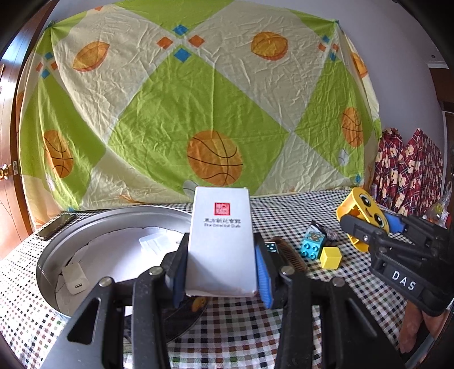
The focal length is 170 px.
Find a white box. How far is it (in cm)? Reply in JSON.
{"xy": [221, 255], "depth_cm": 9.6}
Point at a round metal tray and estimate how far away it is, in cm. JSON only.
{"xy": [79, 233], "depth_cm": 23.8}
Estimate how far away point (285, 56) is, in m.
0.397
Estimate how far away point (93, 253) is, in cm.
24.4
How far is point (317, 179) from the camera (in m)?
0.544
